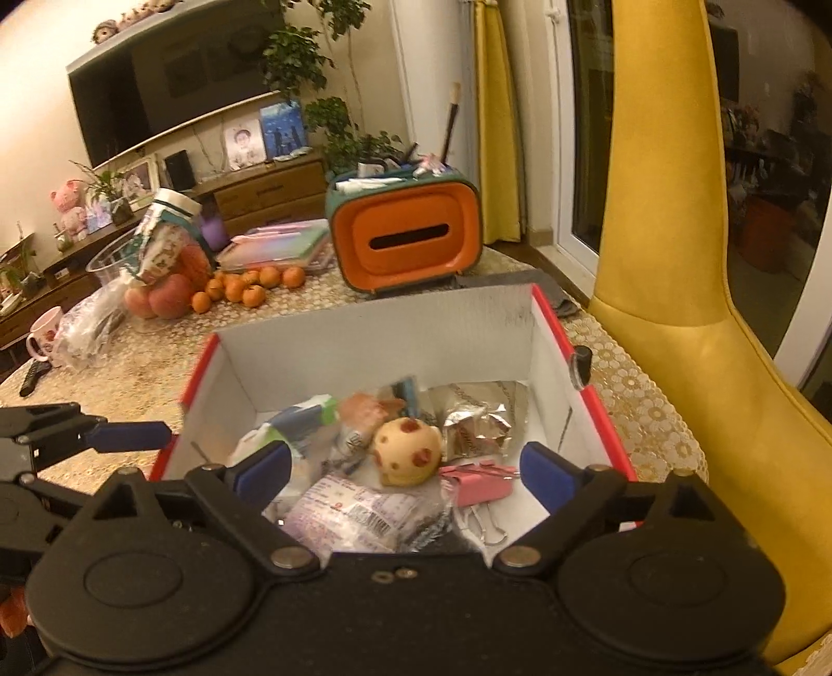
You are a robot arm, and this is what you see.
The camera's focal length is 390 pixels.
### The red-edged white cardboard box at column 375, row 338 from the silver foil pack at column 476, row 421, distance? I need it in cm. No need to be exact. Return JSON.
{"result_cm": 11}

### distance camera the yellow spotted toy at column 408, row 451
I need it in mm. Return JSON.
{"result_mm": 256}

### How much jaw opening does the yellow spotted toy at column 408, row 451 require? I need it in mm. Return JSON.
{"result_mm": 50}

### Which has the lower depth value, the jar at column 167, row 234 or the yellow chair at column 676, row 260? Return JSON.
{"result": "yellow chair"}

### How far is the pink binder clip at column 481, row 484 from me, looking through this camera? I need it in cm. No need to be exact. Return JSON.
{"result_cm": 26}

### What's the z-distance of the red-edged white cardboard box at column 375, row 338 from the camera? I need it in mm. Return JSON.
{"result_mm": 330}

